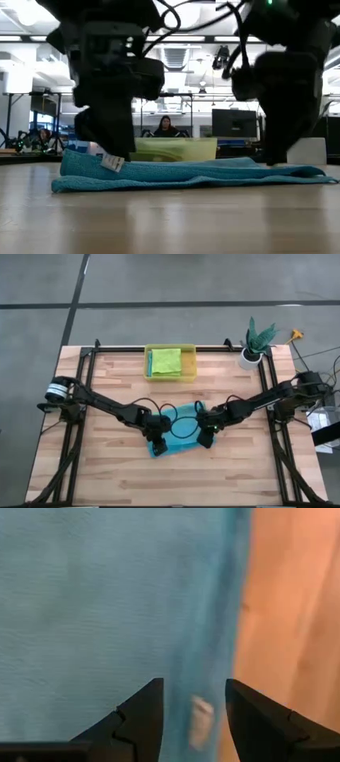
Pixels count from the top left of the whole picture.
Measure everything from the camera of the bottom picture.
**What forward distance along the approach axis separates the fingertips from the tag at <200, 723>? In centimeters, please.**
That'd be 2.3 cm.

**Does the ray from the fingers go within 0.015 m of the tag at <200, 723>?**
no

